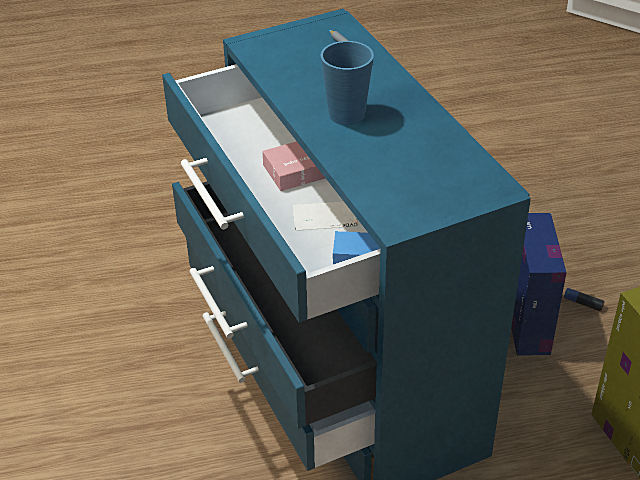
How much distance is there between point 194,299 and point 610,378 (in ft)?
2.490

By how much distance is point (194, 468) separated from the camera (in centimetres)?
170.6

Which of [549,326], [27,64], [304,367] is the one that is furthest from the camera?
[27,64]

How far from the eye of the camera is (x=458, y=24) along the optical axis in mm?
2705

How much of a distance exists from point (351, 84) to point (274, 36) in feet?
0.909

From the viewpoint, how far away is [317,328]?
63.78 inches

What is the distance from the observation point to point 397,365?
1.453 meters

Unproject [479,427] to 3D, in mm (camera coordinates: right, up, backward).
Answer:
(244, -287, -1646)

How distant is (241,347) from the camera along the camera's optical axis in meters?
1.702

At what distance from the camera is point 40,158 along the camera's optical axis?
2316 millimetres

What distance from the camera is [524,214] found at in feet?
4.512

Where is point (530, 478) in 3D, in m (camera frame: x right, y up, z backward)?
(0.329, -0.373, -1.683)

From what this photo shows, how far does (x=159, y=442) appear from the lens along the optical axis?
5.726 ft

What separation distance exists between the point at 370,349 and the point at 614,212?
90.6cm

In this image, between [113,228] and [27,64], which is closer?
[113,228]

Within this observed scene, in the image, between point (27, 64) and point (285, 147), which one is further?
point (27, 64)

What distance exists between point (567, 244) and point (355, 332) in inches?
30.26
